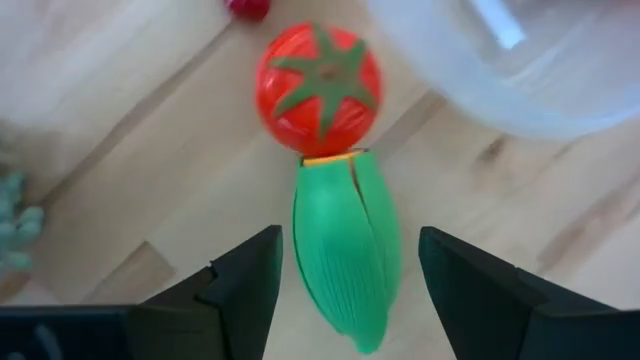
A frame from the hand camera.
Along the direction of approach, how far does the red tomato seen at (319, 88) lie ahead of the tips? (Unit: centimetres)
About 2.7 centimetres.

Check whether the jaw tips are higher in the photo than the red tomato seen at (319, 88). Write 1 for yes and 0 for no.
0.

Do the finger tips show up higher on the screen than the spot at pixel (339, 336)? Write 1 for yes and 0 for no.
1.

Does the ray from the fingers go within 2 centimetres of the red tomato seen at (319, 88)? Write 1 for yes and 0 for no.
0

